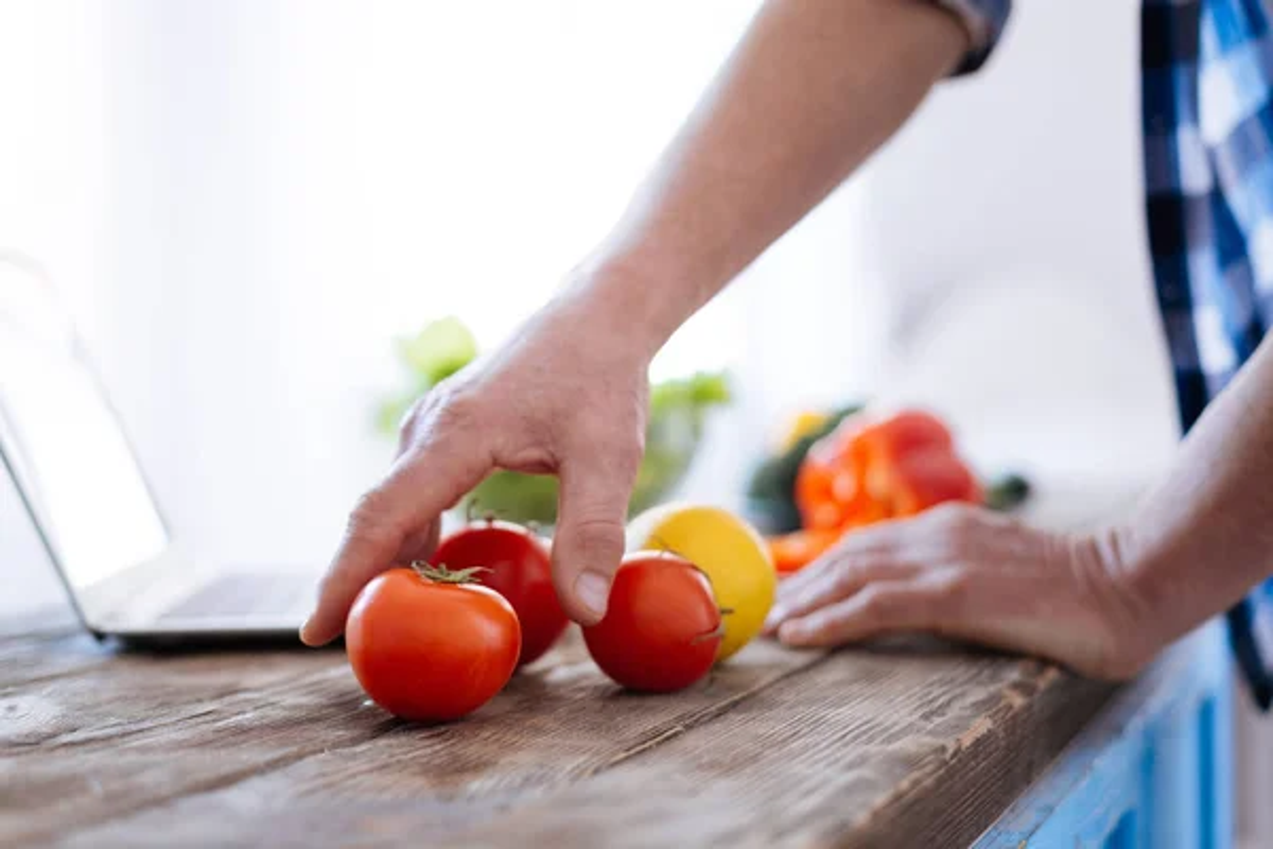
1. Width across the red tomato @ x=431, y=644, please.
6.8 cm
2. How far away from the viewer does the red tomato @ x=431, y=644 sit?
74.4 cm
